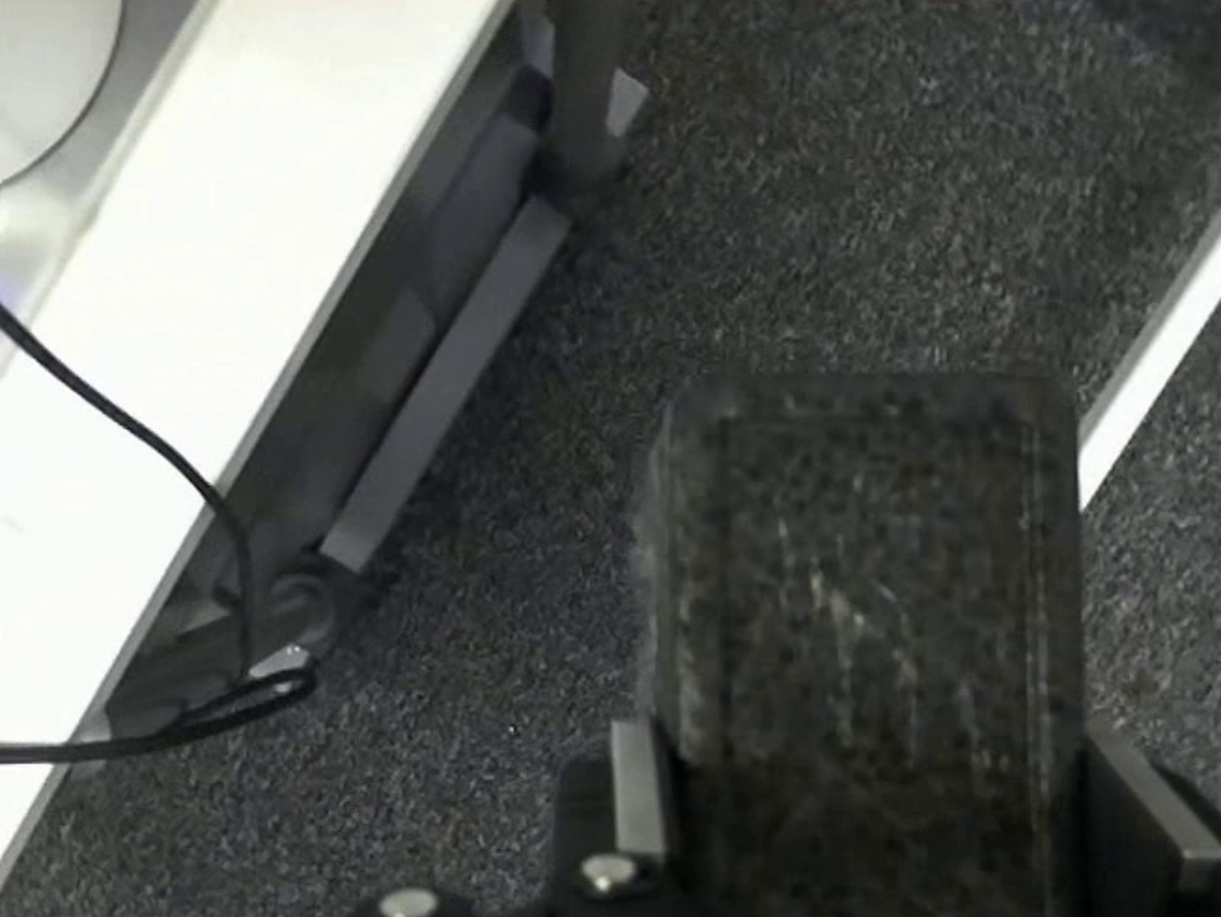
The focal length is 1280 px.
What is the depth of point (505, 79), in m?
1.07
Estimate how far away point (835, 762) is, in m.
0.16
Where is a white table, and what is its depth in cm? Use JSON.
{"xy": [183, 292], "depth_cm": 42.6}
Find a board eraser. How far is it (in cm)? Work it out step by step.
Location: (861, 719)
Edges: (663, 735), (1081, 727)
Span in pixels = √((1081 − 663)² + (735 − 727)²) = 418 px
True span ≈ 5.1 cm
Distance = focal length × true span ÷ span in pixels = 1280 × 5.1 ÷ 418 = 15.6 cm
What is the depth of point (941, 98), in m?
1.16
